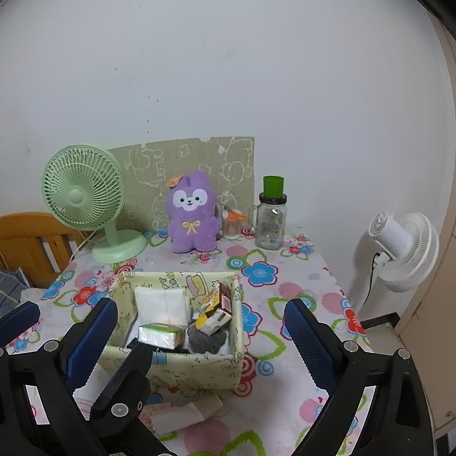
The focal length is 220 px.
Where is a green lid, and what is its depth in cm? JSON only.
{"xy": [273, 184], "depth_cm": 48.4}
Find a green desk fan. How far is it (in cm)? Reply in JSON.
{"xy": [82, 178], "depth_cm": 40.4}
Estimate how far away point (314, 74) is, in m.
0.43
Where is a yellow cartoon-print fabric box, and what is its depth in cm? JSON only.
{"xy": [173, 369], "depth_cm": 22.1}
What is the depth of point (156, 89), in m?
0.50
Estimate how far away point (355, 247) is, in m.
0.70
